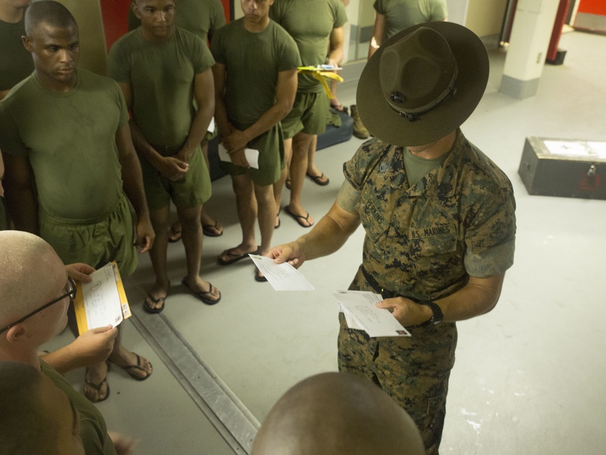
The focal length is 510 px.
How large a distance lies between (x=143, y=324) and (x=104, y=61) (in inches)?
67.8

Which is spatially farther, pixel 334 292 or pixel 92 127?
pixel 92 127

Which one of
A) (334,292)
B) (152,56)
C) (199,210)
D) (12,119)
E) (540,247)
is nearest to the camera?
(334,292)

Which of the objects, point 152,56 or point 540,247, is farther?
point 540,247

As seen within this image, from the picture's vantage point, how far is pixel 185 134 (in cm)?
289

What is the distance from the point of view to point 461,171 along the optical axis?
62.7 inches

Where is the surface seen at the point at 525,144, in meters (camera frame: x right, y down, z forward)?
(2.08, -0.77, 4.73)

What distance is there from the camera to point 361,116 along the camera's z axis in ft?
5.77

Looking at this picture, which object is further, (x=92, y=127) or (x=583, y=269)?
(x=583, y=269)

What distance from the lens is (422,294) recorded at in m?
1.76

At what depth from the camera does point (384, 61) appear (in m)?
1.62

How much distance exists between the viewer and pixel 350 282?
3.49m

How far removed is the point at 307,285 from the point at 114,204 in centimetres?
112

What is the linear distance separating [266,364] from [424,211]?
154 centimetres

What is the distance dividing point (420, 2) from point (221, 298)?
10.7ft

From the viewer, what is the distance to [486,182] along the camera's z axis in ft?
5.10

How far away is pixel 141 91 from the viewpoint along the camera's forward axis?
8.84 ft

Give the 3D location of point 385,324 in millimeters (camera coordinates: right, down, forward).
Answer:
(258, 303, 1594)

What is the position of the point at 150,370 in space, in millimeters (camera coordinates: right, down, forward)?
(-819, 772, 2766)

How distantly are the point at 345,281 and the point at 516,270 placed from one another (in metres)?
1.22

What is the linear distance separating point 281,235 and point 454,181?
243 centimetres

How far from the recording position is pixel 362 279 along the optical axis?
1.95 metres

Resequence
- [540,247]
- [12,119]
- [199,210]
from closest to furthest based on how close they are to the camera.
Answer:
1. [12,119]
2. [199,210]
3. [540,247]
